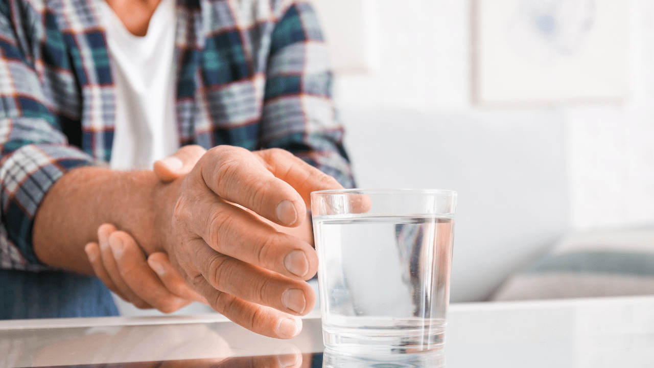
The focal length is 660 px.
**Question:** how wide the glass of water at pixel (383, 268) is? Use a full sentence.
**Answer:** The estimated width of the glass of water at pixel (383, 268) is 0.074 metres.

